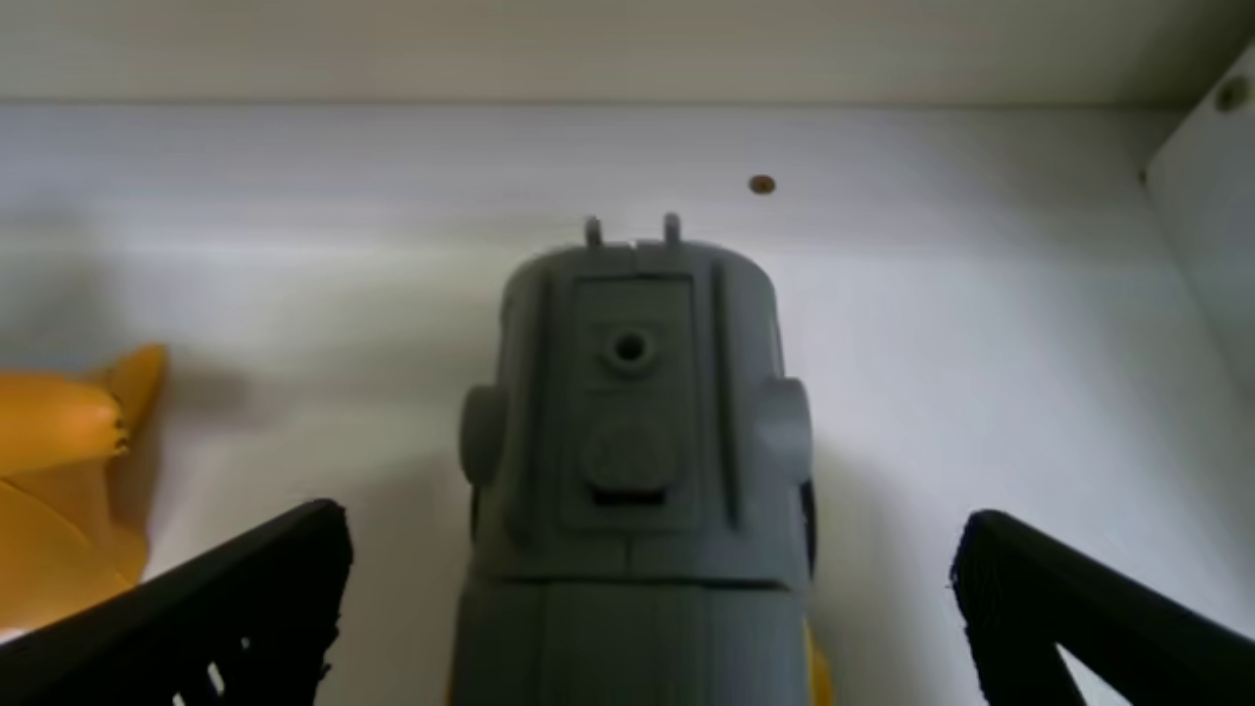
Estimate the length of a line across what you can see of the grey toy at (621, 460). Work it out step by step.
Physical size ≈ 4.3 cm
Opposite edges: (461, 460), (810, 460)
Size in pixels = 810 - 461 = 349 px
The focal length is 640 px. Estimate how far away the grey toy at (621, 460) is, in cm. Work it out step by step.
Depth = focal length · physical size / size in pixels = 640 · 4.3 / 349 = 7.9 cm
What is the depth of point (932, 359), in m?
0.154
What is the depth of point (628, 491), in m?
0.070
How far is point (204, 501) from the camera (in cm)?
14.9
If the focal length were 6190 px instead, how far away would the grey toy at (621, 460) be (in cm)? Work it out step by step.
Depth = focal length · physical size / size in pixels = 6190 · 4.3 / 349 = 76.3 cm
